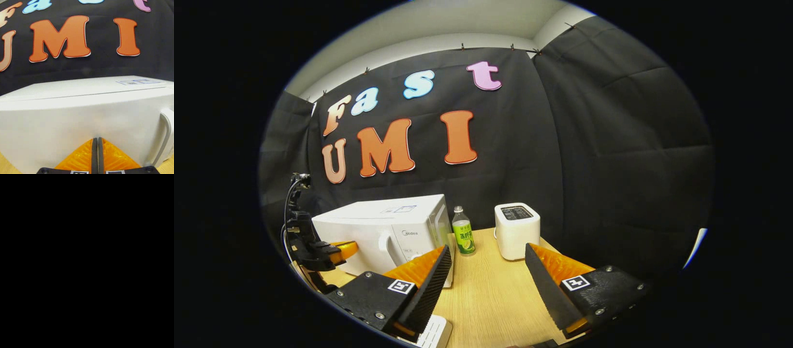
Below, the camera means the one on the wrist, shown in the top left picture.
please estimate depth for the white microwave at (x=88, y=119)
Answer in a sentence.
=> The depth of the white microwave at (x=88, y=119) is 12.9 cm.
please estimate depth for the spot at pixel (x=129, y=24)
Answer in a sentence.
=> The depth of the spot at pixel (x=129, y=24) is 58.0 cm.
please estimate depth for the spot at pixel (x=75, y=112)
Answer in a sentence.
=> The depth of the spot at pixel (x=75, y=112) is 12.7 cm.
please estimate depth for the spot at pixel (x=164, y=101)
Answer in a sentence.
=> The depth of the spot at pixel (x=164, y=101) is 13.7 cm.
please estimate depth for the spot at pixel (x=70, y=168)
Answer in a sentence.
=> The depth of the spot at pixel (x=70, y=168) is 7.4 cm.
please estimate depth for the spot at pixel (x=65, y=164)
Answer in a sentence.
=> The depth of the spot at pixel (x=65, y=164) is 8.0 cm.
